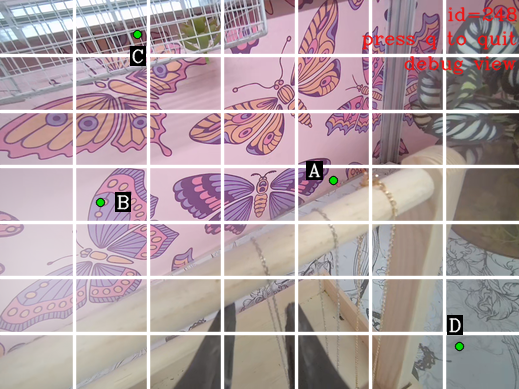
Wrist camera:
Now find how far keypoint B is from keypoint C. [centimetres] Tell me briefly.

Straight line: 25.4 centimeters.

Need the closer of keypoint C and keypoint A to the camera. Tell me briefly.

Keypoint C is closer to the camera.

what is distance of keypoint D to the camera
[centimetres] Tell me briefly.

24.8 centimeters.

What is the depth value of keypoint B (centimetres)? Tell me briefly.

I'd say 37.0 centimeters.

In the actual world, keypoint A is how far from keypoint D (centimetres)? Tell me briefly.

Roughly 38.9 centimeters.

